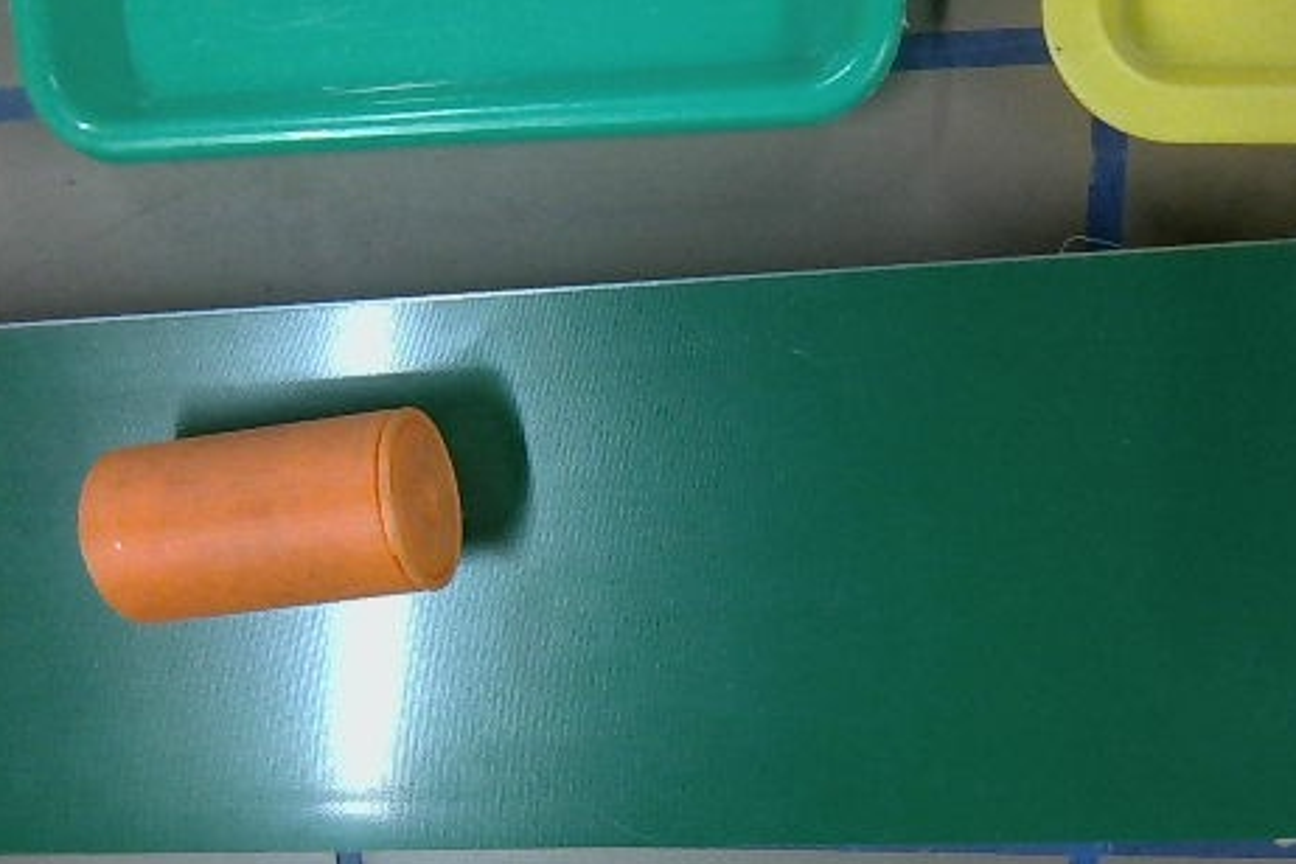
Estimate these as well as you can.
Ignore everything else; how wide is the orange cylinder? About 0.043 m.
length the orange cylinder please About 0.090 m.
